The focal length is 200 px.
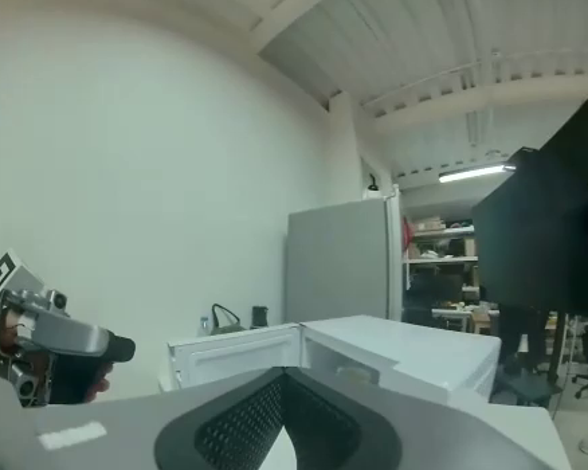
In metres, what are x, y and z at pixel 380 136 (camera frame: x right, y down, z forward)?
(1.004, -1.182, 2.235)

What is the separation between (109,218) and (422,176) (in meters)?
3.912

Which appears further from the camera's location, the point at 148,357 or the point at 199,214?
the point at 199,214

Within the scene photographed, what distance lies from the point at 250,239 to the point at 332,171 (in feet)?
3.414

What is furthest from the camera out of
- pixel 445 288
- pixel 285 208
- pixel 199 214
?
pixel 445 288

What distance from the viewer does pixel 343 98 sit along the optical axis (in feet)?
5.941

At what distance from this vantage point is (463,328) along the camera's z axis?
184.7cm

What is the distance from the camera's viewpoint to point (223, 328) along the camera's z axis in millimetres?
746

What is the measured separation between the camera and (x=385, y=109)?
2.006 m

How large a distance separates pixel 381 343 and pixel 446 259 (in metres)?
3.024

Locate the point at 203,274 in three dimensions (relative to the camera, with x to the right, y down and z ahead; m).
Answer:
(-0.393, 0.163, 0.817)

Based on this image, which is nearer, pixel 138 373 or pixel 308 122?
pixel 138 373

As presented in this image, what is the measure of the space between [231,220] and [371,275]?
27.16 inches

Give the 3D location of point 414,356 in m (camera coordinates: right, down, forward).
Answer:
(0.208, 0.199, 0.275)

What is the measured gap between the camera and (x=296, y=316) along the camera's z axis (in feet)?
3.106

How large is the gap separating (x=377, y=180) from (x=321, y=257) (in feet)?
4.405

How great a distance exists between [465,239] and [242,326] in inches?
133.40

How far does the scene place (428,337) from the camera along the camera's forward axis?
36.5 centimetres

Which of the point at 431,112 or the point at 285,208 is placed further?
the point at 431,112

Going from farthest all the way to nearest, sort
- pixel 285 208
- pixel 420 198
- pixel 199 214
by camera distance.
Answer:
pixel 420 198, pixel 285 208, pixel 199 214

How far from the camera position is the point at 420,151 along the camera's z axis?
261.0cm

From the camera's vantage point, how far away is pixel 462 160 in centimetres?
259.1

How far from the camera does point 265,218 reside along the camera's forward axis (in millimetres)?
1122
